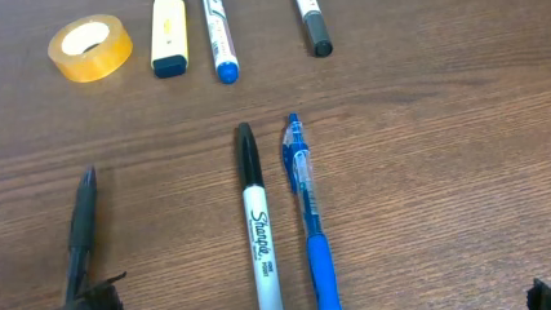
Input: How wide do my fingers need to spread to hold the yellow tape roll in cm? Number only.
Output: 5.4
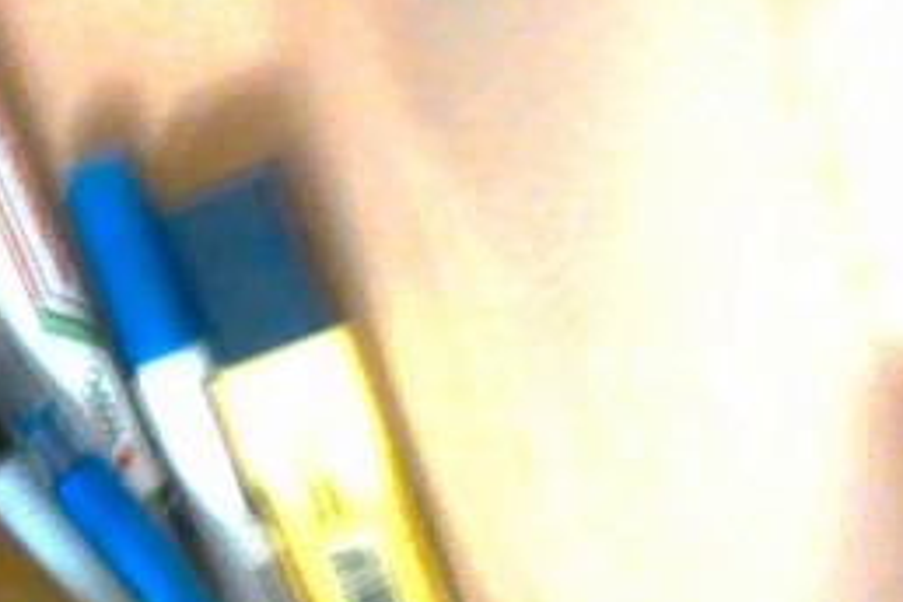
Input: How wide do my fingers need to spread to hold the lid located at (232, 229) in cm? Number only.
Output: 2.2
